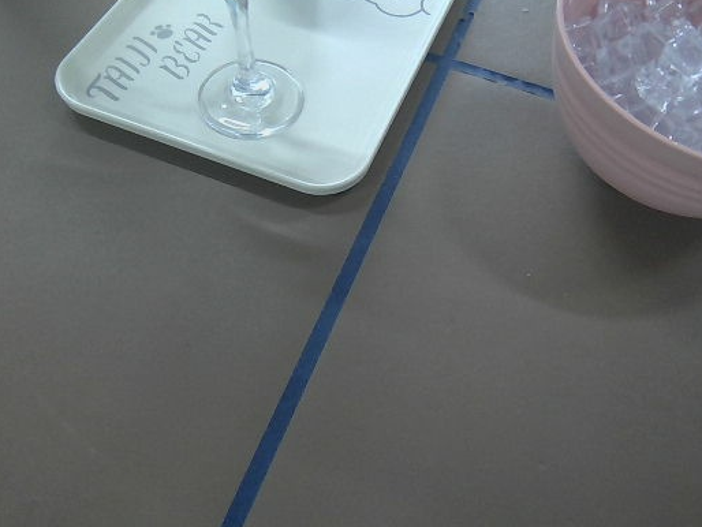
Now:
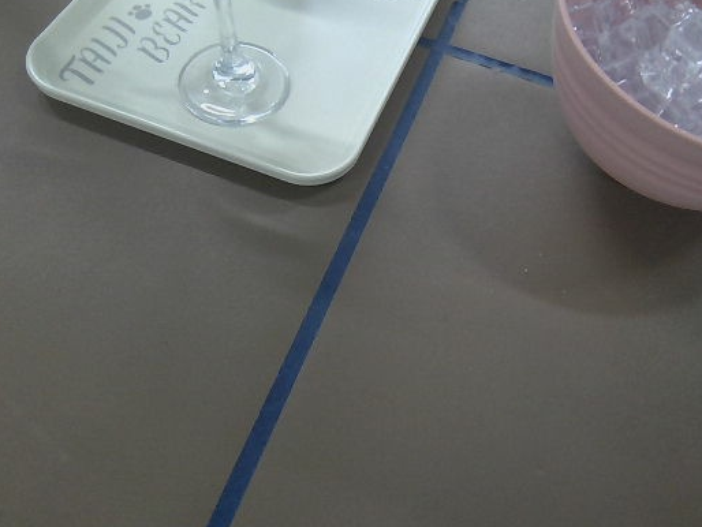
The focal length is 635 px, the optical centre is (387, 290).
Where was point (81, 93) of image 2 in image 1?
[106, 109]
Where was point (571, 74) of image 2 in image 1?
[570, 89]
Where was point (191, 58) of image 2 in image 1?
[210, 74]
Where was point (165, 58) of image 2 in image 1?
[185, 75]
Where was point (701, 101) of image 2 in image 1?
[695, 113]
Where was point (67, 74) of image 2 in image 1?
[94, 91]
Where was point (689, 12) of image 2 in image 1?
[683, 29]
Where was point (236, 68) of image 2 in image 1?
[253, 85]
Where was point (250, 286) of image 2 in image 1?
[266, 290]
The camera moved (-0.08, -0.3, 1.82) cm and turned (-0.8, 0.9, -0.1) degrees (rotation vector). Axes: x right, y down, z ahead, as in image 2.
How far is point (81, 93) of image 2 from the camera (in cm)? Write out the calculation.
Same point in image 1: (106, 109)
Lens distortion: small
With the camera's turn undone = (106, 109) rotated by (0.8, -0.9, 0.1) degrees = (93, 98)
Parallax in x = 93 - 81 = 12 px
Pixels from centre = 93 - 387 = -294 px
Depth = (focal length × move right - pixels from centre × move ahead) / parallax = (635 × (-0.08) - (-294) × 1.82) / 12 = (-50.8 - (-535.08)) / 12 = 484.28 / 12 = 40.4 cm
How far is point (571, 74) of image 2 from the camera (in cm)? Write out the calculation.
Same point in image 1: (570, 89)
Lens distortion: small
With the camera's turn undone = (570, 89) rotated by (0.8, -0.9, 0.1) degrees = (560, 80)
Parallax in x = 560 - 571 = -11 px
Pixels from centre = 560 - 387 = 173 px
Depth = (focal length × move right - pixels from centre × move ahead) / parallax = (635 × (-0.08) - 173 × 1.82) / (-11) = (-50.8 - 314.86) / (-11) = -365.66 / (-11) = 33.2 cm
